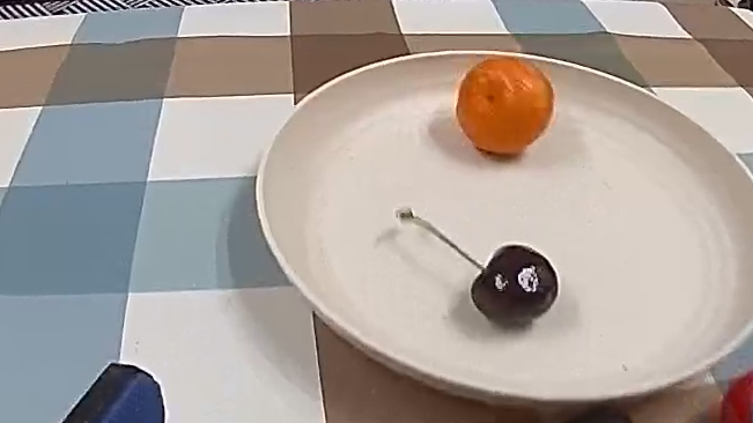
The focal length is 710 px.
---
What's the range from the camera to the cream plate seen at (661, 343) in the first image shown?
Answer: 26.0cm
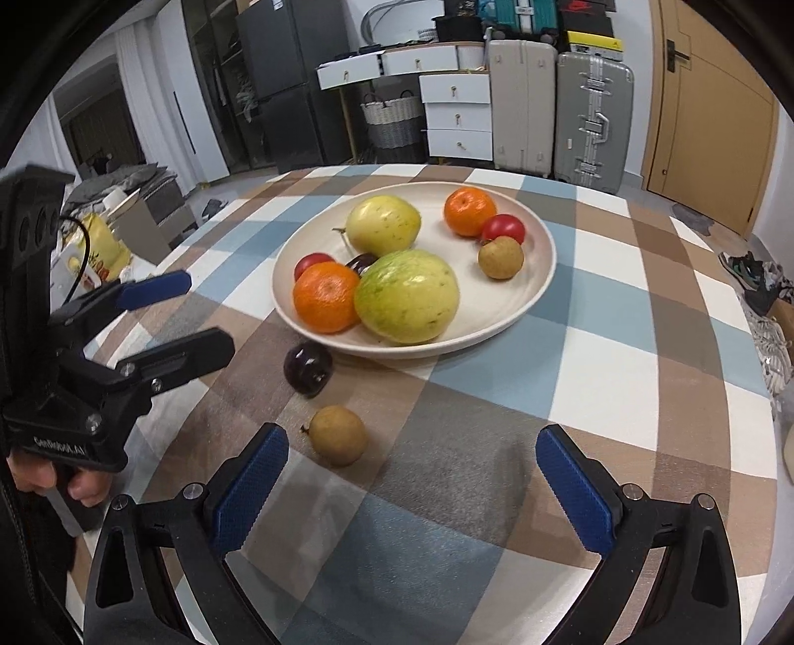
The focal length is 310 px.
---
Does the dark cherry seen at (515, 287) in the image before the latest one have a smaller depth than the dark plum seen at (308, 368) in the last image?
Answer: no
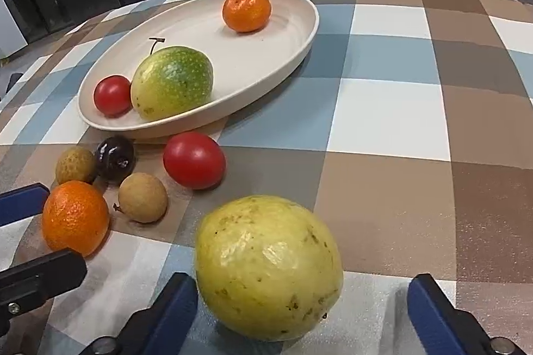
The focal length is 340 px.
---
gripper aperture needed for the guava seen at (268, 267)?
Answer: 5.1cm
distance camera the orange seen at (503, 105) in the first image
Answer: 31.5cm
